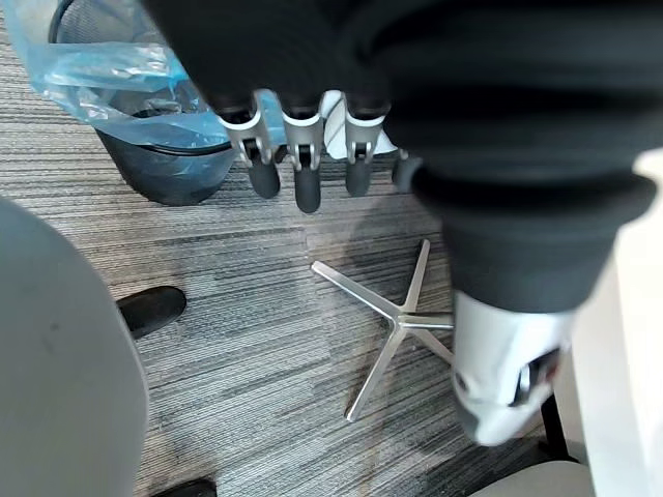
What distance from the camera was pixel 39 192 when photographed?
46.9 cm

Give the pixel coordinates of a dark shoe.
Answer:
(151, 307)

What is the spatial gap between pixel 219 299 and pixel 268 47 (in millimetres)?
553

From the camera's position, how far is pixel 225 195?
60.1cm

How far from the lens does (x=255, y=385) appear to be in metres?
0.568

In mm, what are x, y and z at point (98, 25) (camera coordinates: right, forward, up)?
(-270, 345, 257)

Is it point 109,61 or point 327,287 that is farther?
point 327,287

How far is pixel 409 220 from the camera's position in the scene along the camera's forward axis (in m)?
0.811

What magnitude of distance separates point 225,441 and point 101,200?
0.444 metres

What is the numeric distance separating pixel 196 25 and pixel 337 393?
0.658m

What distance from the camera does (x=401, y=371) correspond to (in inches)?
28.04

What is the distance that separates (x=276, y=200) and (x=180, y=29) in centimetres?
59.8

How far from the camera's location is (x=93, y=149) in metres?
0.512

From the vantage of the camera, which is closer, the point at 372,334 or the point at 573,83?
the point at 573,83

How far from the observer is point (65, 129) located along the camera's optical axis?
0.498 m

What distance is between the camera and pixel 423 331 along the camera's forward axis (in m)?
0.707

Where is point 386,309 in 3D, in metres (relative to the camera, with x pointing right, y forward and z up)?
(0.094, 0.665, -0.108)

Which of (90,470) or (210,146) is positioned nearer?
(90,470)
